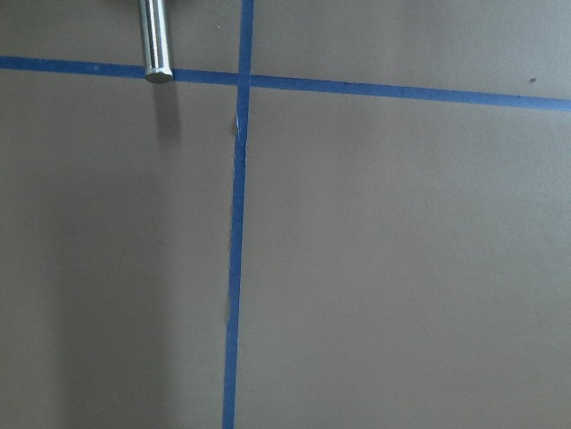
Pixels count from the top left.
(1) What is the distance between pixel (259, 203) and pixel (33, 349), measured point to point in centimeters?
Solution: 21.7
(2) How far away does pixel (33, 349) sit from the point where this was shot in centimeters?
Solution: 33.2
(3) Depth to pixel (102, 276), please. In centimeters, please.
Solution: 33.5
